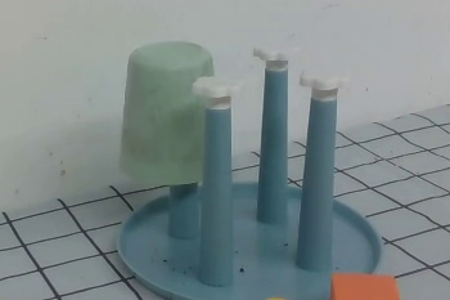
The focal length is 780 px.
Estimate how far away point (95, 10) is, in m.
0.611
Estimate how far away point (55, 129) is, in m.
0.635
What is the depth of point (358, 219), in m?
0.594
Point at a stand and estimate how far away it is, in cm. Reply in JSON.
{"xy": [356, 243], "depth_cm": 56.8}
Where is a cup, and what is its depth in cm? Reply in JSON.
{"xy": [163, 125], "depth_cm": 53.9}
